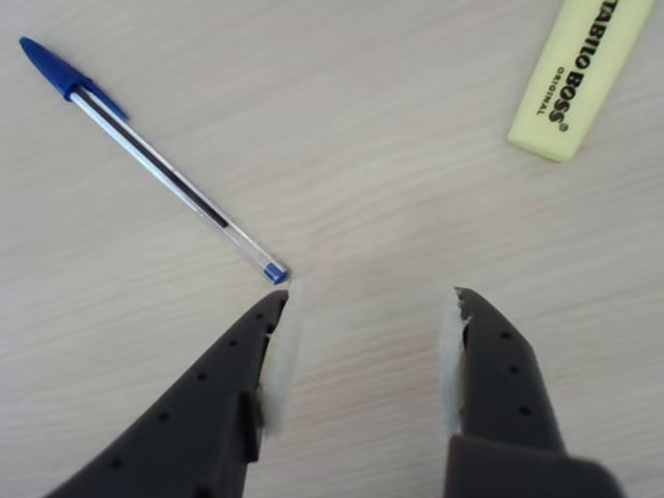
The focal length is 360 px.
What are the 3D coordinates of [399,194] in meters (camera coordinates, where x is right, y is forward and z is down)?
(0.050, 0.185, -0.040)

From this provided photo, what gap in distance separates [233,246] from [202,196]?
0.032 m

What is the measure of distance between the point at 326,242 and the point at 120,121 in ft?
0.433

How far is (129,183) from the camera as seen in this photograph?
8.17 inches

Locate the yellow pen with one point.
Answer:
(586, 62)

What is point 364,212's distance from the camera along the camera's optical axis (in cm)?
18.9

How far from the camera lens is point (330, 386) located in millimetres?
205

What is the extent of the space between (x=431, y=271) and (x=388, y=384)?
6.7cm

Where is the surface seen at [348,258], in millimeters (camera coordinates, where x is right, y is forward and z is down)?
(24, 194, -7)

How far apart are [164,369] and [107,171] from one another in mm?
121

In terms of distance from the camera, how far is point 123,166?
206mm

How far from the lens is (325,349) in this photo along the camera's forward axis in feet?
0.663

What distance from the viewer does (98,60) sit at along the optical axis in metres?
0.202

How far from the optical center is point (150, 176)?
20.5 cm

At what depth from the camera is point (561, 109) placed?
0.537 feet
